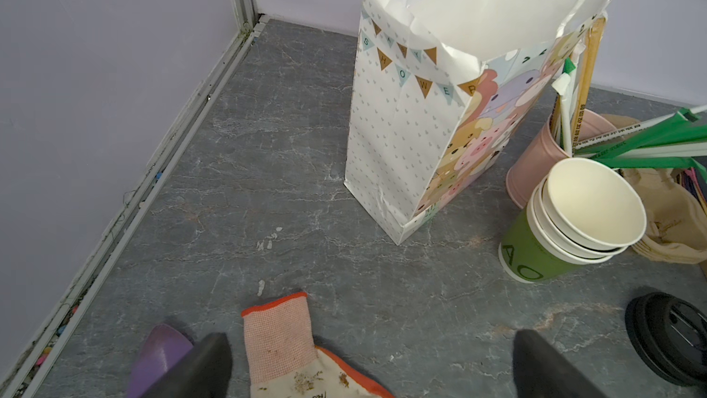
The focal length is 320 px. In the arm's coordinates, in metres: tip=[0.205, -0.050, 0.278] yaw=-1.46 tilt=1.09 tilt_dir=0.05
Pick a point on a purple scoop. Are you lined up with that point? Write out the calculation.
Purple scoop: at (168, 345)
Where the gripper would land if it went straight down: (331, 394)
Error right in the picture ~ -0.162 m
Error up in the picture ~ 0.038 m
Picture right, in the arm's axes = (cos(yaw), sin(yaw)) = (cos(-1.46), sin(-1.46)) = (0.111, -0.994)
Picture up, in the arm's axes = (-sin(yaw), cos(yaw)) = (0.994, 0.111)
Move = error right * picture right + error up * picture up = -0.162 * (0.111, -0.994) + 0.038 * (0.994, 0.111) = (0.020, 0.165) m
Target = tip + move = (0.205, -0.050) + (0.020, 0.165) = (0.225, 0.115) m
Length of the move = sqrt(0.020**2 + 0.165**2) = 0.166 m
Lined up (within 0.02 m)? 0.166 >= 0.02, so no
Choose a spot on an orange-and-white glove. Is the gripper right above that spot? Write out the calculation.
Orange-and-white glove: at (307, 386)
Where the gripper would land if it went straight down: (331, 394)
Error right in the picture ~ -0.022 m
Error up in the picture ~ 0.007 m
Picture right, in the arm's axes = (cos(yaw), sin(yaw)) = (cos(-1.46), sin(-1.46)) = (0.111, -0.994)
Picture up, in the arm's axes = (-sin(yaw), cos(yaw)) = (0.994, 0.111)
Move = error right * picture right + error up * picture up = -0.022 * (0.111, -0.994) + 0.007 * (0.994, 0.111) = (0.005, 0.023) m
Target = tip + move = (0.205, -0.050) + (0.005, 0.023) = (0.210, -0.027) m
Length of the move = sqrt(0.005**2 + 0.023**2) = 0.024 m
Lined up (within 0.02 m)? 0.024 >= 0.02, so no
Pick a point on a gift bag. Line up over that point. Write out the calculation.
Gift bag: at (483, 4)
Where the gripper would land if it went straight down: (331, 394)
Error right in the picture ~ 0.156 m
Error up in the picture ~ 0.359 m
Picture right, in the arm's axes = (cos(yaw), sin(yaw)) = (cos(-1.46), sin(-1.46)) = (0.111, -0.994)
Picture up, in the arm's axes = (-sin(yaw), cos(yaw)) = (0.994, 0.111)
Move = error right * picture right + error up * picture up = 0.156 * (0.111, -0.994) + 0.359 * (0.994, 0.111) = (0.374, -0.115) m
Target = tip + move = (0.205, -0.050) + (0.374, -0.115) = (0.579, -0.165) m
Length of the move = sqrt(0.374**2 + (-0.115)**2) = 0.391 m
Already lined up (within 0.02 m)? 0.391 >= 0.02, so no
